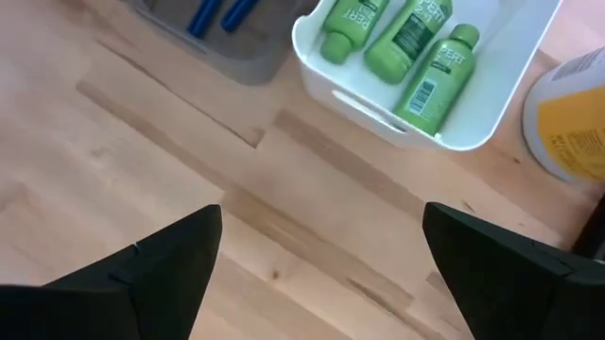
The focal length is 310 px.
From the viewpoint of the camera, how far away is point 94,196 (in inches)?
9.98

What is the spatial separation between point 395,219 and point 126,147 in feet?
0.77

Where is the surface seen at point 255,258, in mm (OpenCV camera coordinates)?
(-38, 75, 257)

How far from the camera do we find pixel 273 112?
0.865 ft

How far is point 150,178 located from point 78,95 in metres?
0.09

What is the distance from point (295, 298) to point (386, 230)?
9.6 centimetres

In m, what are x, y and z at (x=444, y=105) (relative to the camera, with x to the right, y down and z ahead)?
(0.112, -0.049, 0.239)

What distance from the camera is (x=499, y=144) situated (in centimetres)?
27.3

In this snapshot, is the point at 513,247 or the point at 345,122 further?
the point at 345,122

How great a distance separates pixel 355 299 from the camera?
0.850 feet

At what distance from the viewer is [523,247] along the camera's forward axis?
0.07m

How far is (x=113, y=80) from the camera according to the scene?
0.26m

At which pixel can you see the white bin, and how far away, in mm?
(511, 70), 203 mm

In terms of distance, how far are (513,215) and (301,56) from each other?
0.759ft

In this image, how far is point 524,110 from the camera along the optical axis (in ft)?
0.89

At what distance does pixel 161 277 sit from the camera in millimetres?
68
